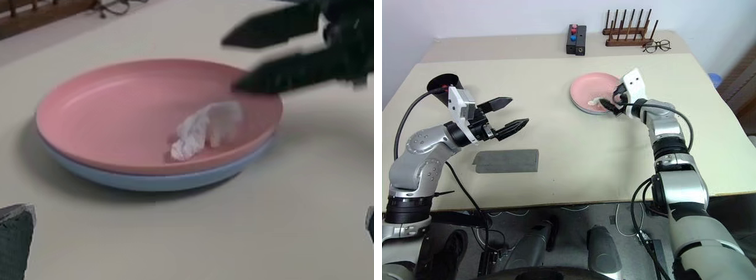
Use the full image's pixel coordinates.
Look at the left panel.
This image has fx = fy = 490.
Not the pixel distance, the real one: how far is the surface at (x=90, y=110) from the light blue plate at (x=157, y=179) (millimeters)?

Around 137mm.

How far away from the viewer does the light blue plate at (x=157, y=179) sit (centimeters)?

Around 31.6cm.

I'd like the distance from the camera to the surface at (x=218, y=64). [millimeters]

Around 460mm.

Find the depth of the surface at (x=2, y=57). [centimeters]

Around 57.1cm.

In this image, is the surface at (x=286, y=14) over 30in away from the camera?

No.

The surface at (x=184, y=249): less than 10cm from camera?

No.

